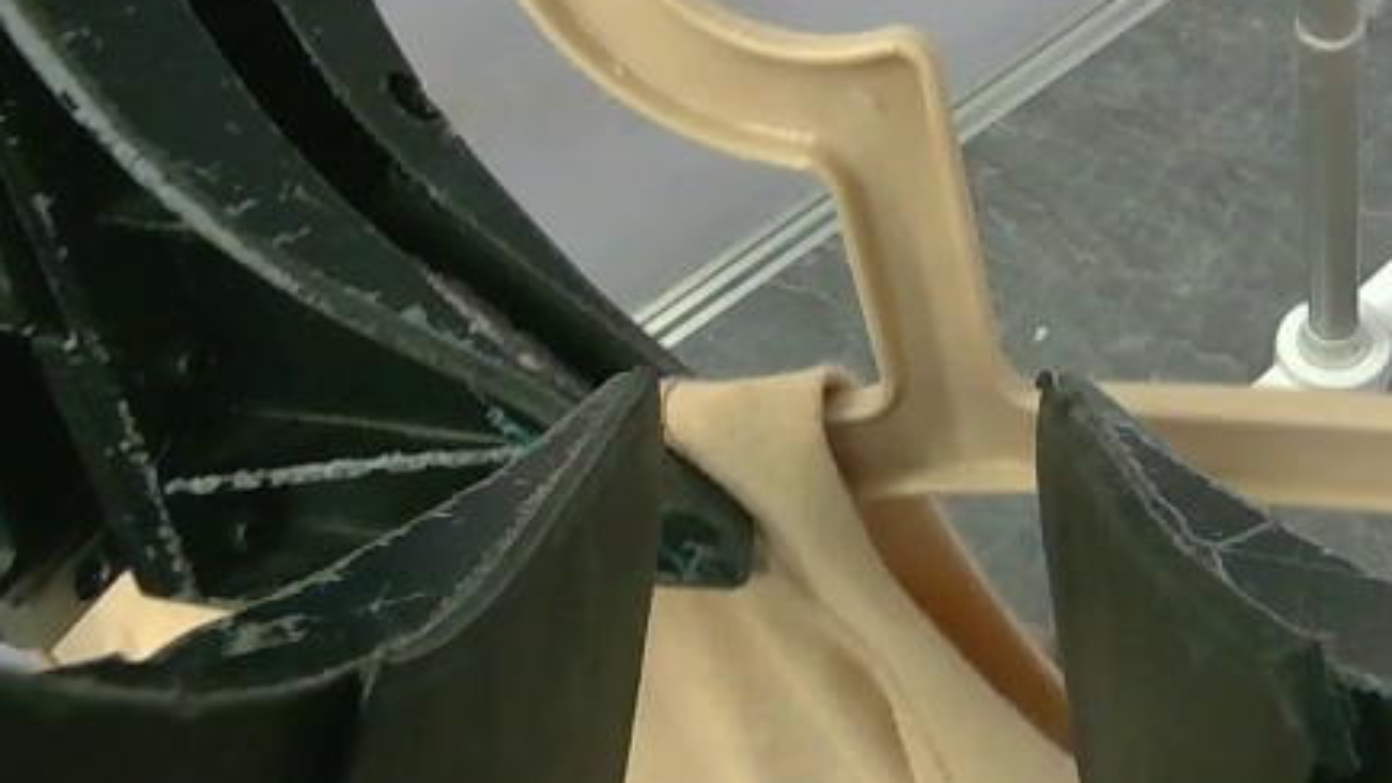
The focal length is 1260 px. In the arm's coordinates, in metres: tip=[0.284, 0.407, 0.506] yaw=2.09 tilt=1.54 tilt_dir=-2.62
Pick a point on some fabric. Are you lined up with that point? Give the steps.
Fabric: pixel (851, 720)
Going straight down, the gripper lands at: (912, 529)
Gap right in the image ≈ -0.020 m
Gap up in the image ≈ -0.013 m
Image right, in the arm's axes = (cos(yaw), sin(yaw)) = (cos(2.09), sin(2.09)) = (-0.496, 0.868)
Image up, in the arm's axes = (-sin(yaw), cos(yaw)) = (-0.868, -0.496)
Move = gap right * image right + gap up * image up = -0.020 * (-0.496, 0.868) + (-0.013) * (-0.868, -0.496) = (0.021, -0.011) m
Goal = tip + move = (0.284, 0.407) + (0.021, -0.011) = (0.305, 0.396) m
Distance to move = sqrt(0.021^2 + (-0.011)^2) = 0.024 m
Lined up (within 0.02 m)? 0.024 >= 0.02, so no
